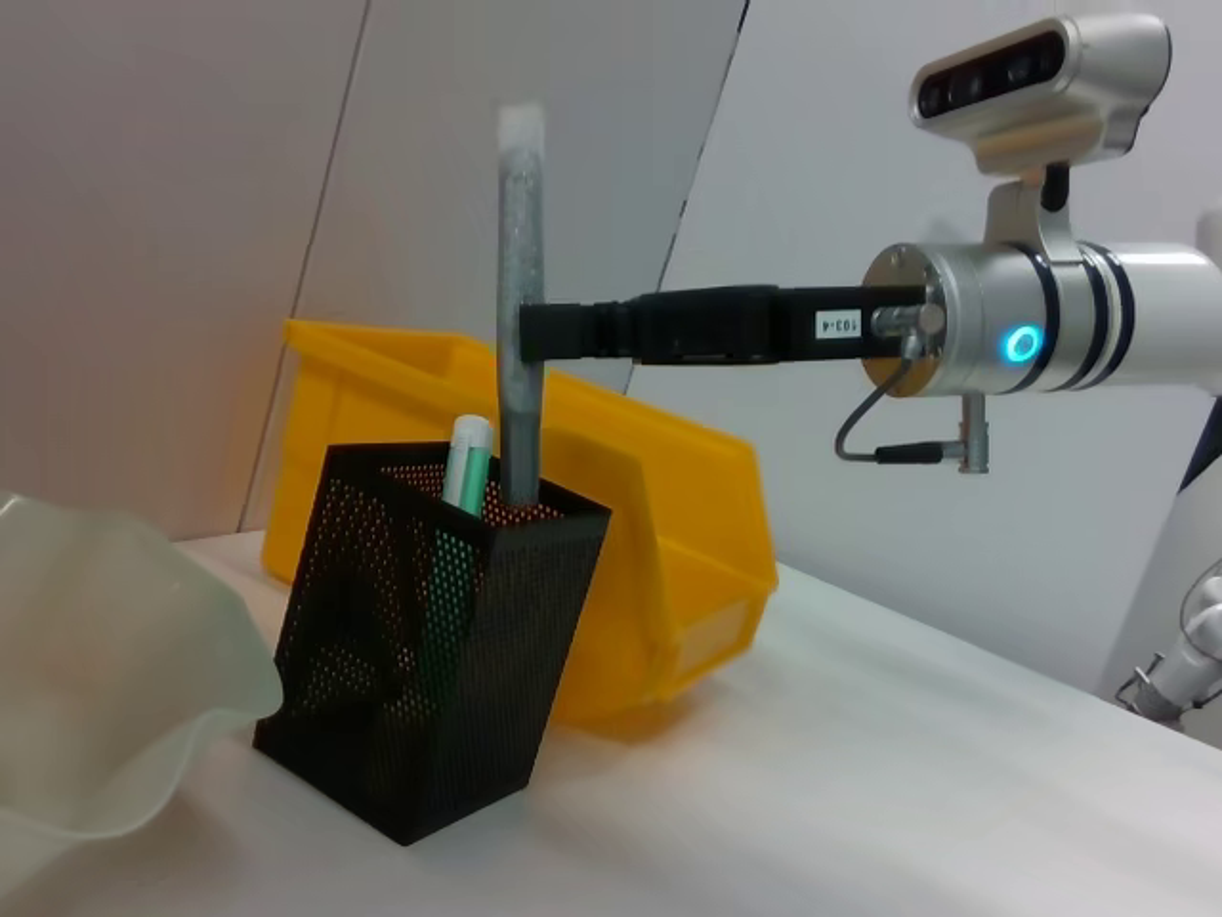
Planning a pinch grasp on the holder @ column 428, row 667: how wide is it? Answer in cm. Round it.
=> Around 10cm.
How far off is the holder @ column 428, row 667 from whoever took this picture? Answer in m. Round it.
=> Around 0.36m.
